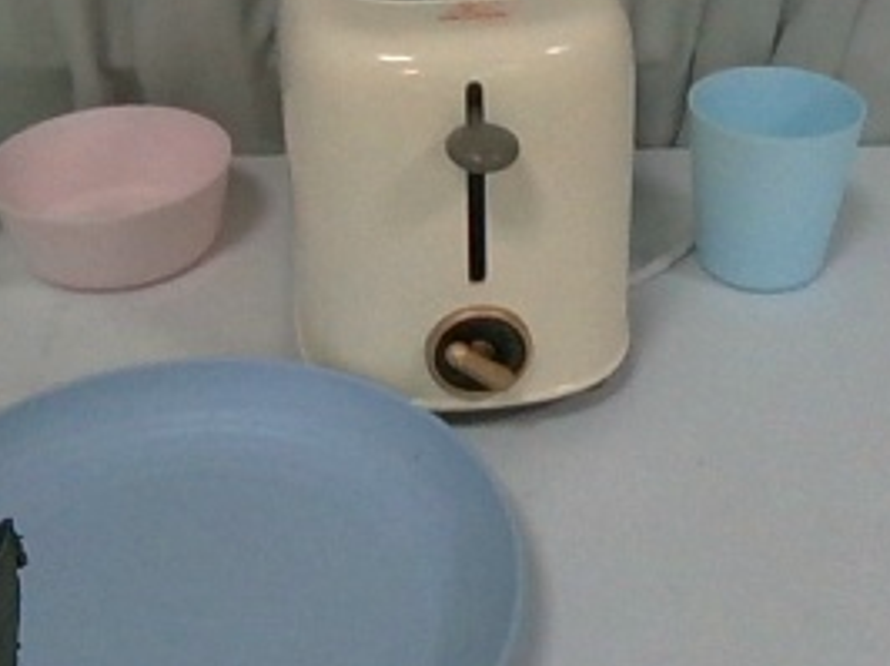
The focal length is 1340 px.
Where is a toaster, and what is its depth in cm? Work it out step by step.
Position in the image: (456, 122)
Opposite edges: (286, 143), (630, 143)
Span in the image = 630 - 286 = 344 px
Physical span: about 12.5 cm
Distance = focal length * physical span / span in the image = 1340 * 12.5 / 344 = 48.7 cm
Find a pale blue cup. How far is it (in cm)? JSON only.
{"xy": [797, 162], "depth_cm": 55.9}
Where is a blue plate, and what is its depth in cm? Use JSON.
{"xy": [279, 567], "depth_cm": 45.5}
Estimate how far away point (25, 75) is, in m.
0.694
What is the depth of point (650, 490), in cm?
49.1
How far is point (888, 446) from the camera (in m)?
0.510
